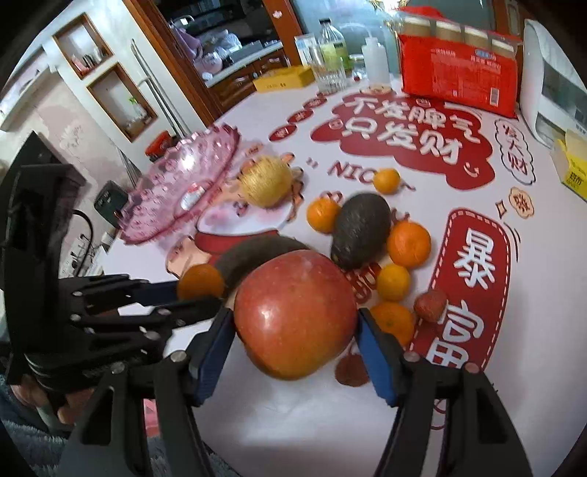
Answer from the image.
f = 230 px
The camera sees the spot at 198,375 at a depth of 6.5 cm.
The depth of the spot at 409,225 is 19.0 cm.
The distance separating the spot at 151,181 and the spot at 198,375 is roughly 47.2 cm.
Of the spot at 448,91 and the spot at 275,411, the one in front from the camera's view is the spot at 275,411.
From where the picture was taken, the spot at 327,240 is about 25.3 cm away.
Along the camera's viewing axis, the spot at 151,181 is 39.4 cm out.
The distance of the spot at 382,249 from the spot at 409,225 is about 4.5 cm.
